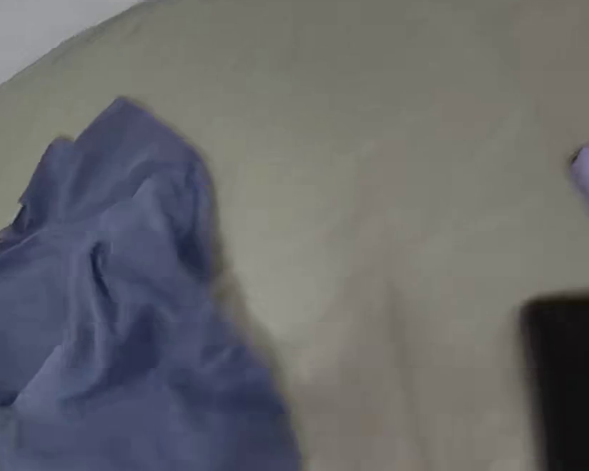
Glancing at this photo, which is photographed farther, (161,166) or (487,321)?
(161,166)

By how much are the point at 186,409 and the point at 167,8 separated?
30.57 inches

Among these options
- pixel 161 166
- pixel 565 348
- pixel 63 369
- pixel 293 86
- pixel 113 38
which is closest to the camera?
pixel 565 348

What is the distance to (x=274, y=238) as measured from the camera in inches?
11.10

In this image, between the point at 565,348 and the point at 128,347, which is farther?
the point at 128,347

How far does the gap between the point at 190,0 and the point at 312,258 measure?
0.688 metres

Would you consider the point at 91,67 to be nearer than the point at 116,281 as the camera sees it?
No

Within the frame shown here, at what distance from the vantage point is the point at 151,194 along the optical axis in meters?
0.308

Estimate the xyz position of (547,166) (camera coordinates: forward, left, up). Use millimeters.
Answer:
(277, -193, 61)

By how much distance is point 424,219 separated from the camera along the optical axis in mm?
268

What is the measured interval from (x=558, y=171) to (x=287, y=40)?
13.01 inches

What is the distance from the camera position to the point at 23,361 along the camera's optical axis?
0.252m

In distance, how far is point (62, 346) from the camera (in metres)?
0.241

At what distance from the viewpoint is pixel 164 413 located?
21.0 cm

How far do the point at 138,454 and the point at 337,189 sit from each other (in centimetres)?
22.3

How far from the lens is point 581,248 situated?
23.3cm

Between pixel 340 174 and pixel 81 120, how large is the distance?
14.50 inches

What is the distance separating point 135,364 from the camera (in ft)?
0.750

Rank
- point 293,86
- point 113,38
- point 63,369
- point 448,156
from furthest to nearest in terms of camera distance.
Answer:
point 113,38, point 293,86, point 448,156, point 63,369

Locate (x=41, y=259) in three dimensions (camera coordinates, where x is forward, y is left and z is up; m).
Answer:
(0.309, 0.219, -0.012)

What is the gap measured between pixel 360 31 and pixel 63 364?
0.445 m

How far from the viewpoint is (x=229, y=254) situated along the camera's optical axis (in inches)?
11.09

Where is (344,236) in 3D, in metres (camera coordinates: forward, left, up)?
(0.272, -0.033, 0.000)
